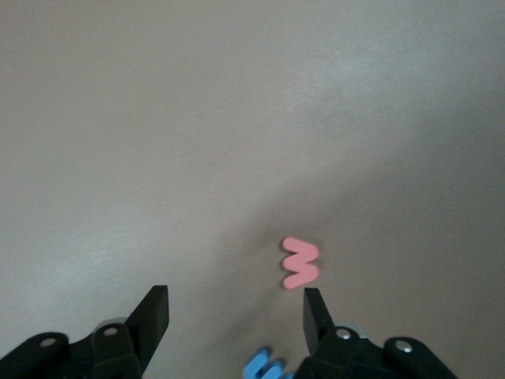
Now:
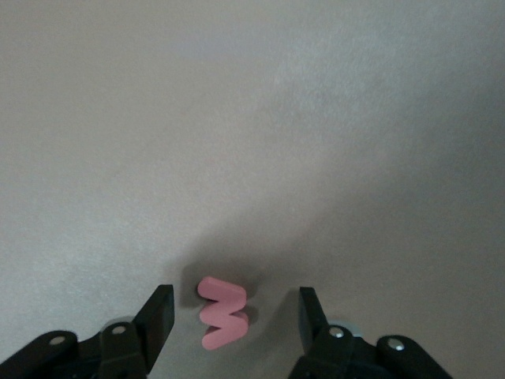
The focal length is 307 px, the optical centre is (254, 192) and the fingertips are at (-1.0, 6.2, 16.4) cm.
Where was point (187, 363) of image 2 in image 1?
[270, 300]
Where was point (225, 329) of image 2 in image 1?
[301, 273]
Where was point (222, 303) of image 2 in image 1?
[300, 255]
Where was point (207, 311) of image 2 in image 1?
[289, 260]
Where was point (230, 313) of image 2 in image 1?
[306, 262]
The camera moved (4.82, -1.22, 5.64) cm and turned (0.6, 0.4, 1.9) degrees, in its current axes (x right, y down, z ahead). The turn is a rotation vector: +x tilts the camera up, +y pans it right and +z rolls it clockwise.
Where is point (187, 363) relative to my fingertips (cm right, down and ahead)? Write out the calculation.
Same point in image 1: (270, 300)
Lens distortion: small
Without the rotation = (270, 300) rotated by (-0.6, -0.4, -1.9) degrees = (272, 303)
Shift in x = 272 − 187 = 85 px
Pixels from centre = 272 − 254 = 18 px
Depth = (focal length × move right − pixels from centre × move ahead) / shift = (307 × 4.82 − 18 × 5.64) / 85 = (1479.74 − 101.52) / 85 = 1378.22 / 85 = 16.2 cm
Right of the camera = (x − centre x) × depth / focal length = (187 − 254) × 16.2 / 307 = -3.5 cm
Down from the camera = (y − centre y) × depth / focal length = (363 − 192) × 16.2 / 307 = 9.0 cm
Offset = (right, down, depth) − fingertips = (-3.5, 9.0, 16.2) − (-1.0, 6.2, 16.4) = (-2.5, 2.8, -0.2) cm
Between the fingers? no
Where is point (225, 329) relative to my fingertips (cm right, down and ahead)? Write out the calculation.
Same point in image 1: (301, 273)
Lens distortion: small
Without the rotation = (301, 273) rotated by (-0.6, -0.4, -1.9) degrees = (302, 275)
Shift in x = 302 − 225 = 77 px
Pixels from centre = 302 − 254 = 48 px
Depth = (focal length × move right − pixels from centre × move ahead) / shift = (307 × 4.82 − 48 × 5.64) / 77 = (1479.74 − 270.72) / 77 = 1209.02 / 77 = 15.7 cm
Right of the camera = (x − centre x) × depth / focal length = (225 − 254) × 15.7 / 307 = -1.5 cm
Down from the camera = (y − centre y) × depth / focal length = (329 − 192) × 15.7 / 307 = 7.0 cm
Offset = (right, down, depth) − fingertips = (-1.5, 7.0, 15.7) − (-1.0, 6.2, 16.4) = (-0.5, 0.8, -0.7) cm
Between the fingers? yes
